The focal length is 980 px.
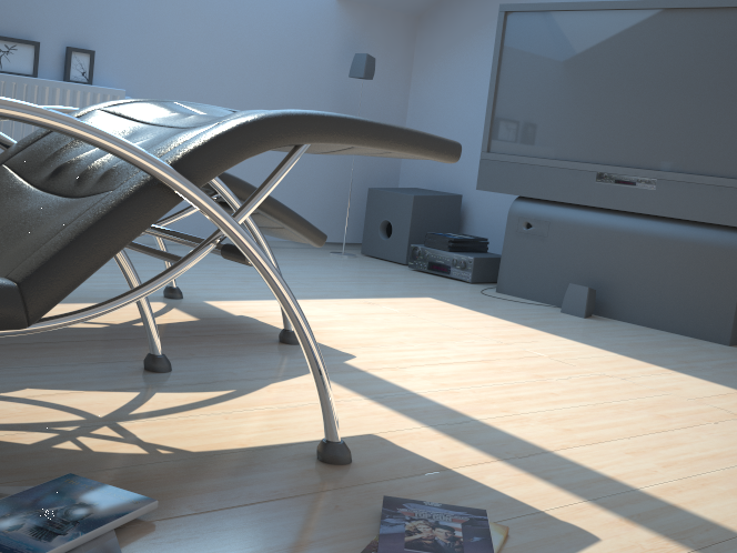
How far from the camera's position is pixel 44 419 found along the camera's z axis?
210 centimetres

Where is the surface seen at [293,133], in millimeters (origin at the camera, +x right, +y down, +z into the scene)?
(-145, -276, 1895)

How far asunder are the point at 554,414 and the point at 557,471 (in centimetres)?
50

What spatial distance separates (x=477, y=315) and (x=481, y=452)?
195 cm

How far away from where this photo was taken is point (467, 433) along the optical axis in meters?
2.39

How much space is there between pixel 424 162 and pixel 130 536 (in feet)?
15.8

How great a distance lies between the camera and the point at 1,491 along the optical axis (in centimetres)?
165

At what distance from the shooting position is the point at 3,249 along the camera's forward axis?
71.8 inches

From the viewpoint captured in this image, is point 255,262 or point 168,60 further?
point 168,60

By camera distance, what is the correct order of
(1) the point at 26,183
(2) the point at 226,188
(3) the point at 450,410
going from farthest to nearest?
(2) the point at 226,188
(3) the point at 450,410
(1) the point at 26,183

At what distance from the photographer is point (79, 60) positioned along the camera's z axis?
4.78 metres

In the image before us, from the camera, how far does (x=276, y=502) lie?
1.79m

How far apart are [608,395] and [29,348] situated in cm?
168

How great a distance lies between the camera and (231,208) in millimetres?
2985

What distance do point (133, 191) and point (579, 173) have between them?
3314 mm

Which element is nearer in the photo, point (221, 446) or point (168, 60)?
point (221, 446)

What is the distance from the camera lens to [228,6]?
5.32 m

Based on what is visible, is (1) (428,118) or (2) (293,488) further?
(1) (428,118)

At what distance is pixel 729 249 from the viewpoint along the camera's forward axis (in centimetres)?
417

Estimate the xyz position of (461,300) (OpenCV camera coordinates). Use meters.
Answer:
(0.43, 0.11, 4.57)

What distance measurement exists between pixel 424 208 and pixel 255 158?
39.8 inches

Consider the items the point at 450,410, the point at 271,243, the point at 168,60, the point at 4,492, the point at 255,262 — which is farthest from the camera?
the point at 271,243

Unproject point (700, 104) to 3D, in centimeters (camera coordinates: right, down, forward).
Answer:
(144, -74, 428)
